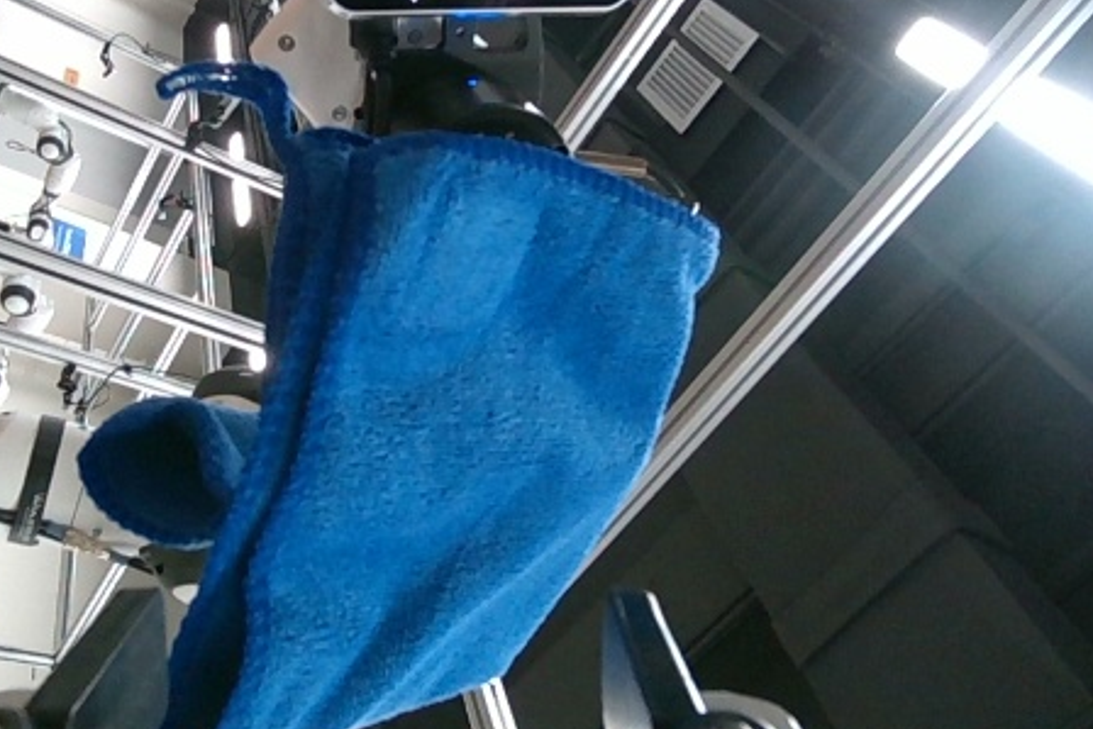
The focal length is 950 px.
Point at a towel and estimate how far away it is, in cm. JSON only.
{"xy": [437, 418], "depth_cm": 18.9}
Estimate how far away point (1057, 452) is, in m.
2.349
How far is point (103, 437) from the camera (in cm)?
21.2
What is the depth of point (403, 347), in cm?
18.0
